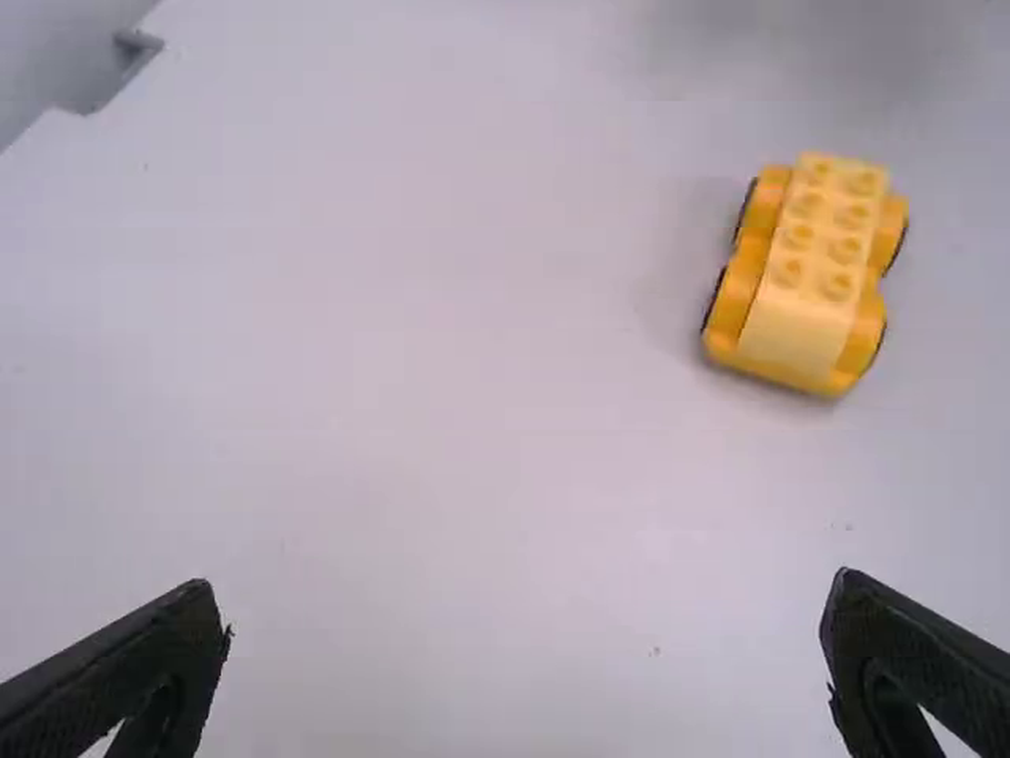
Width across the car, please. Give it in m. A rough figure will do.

0.05 m

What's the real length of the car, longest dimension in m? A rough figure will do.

0.09 m

